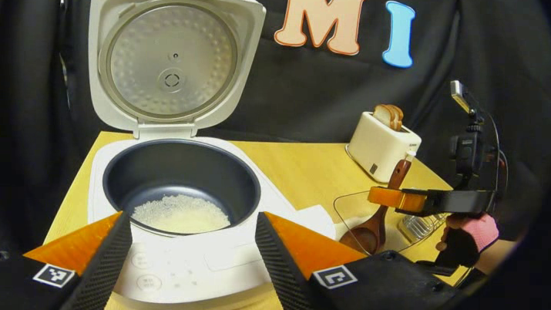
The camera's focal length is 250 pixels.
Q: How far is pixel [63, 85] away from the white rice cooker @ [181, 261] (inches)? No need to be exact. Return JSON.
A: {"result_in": 26}
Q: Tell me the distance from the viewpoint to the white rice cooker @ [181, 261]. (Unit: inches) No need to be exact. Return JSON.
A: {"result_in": 6}
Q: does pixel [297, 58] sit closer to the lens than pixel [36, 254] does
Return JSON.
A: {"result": false}
